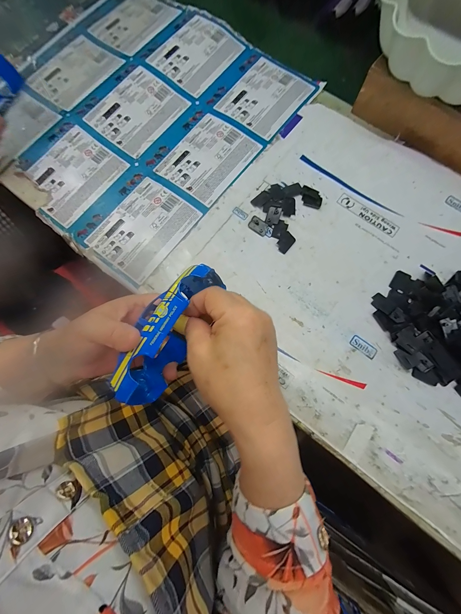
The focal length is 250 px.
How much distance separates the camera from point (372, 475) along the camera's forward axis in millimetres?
271

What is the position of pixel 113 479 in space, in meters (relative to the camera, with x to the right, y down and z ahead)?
(-0.093, 0.138, 0.196)

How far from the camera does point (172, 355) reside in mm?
241

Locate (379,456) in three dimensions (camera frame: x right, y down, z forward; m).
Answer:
(0.167, 0.168, 0.276)

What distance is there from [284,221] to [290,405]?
24.1cm

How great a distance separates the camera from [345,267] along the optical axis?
33.0cm

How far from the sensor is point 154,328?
0.647 feet

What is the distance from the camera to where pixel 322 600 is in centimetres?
16.3

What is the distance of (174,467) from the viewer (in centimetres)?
23.3

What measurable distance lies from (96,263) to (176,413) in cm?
23.1

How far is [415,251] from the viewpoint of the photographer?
0.334 m

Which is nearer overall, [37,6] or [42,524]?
[42,524]

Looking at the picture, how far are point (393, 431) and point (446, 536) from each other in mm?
107

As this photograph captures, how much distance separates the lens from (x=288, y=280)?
0.326 m

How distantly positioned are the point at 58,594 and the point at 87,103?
0.559 metres

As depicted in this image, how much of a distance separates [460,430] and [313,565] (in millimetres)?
239

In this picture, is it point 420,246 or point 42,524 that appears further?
point 420,246

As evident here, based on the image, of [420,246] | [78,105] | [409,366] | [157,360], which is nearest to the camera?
[157,360]

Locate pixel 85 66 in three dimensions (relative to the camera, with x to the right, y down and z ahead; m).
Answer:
(-0.248, -0.412, 0.421)

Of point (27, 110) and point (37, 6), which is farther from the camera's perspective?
point (37, 6)

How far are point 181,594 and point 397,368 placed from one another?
0.293 m

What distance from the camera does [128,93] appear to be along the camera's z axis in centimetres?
39.3

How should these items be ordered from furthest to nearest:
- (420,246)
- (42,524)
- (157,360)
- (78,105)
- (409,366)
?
(78,105)
(420,246)
(409,366)
(157,360)
(42,524)
